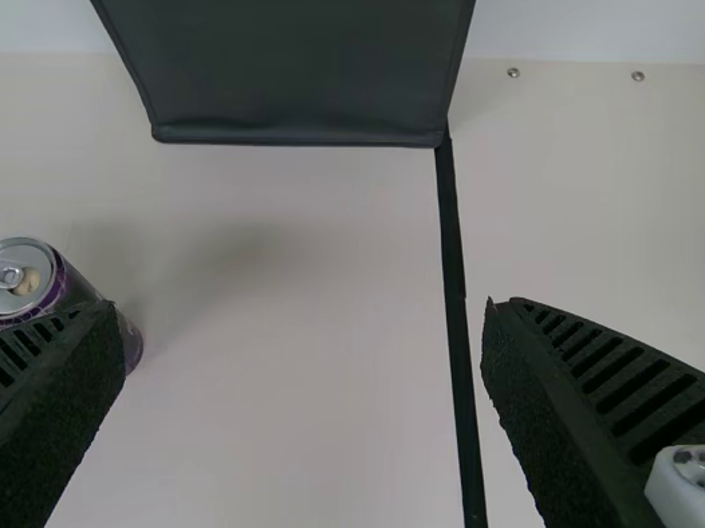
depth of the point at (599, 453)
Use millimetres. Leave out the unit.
71
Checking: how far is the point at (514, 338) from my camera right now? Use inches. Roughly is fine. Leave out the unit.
4
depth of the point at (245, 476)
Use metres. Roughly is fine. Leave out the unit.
0.40
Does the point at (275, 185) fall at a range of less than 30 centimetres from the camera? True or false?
false
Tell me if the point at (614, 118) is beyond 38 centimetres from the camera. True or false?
true
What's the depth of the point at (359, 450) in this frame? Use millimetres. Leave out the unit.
411
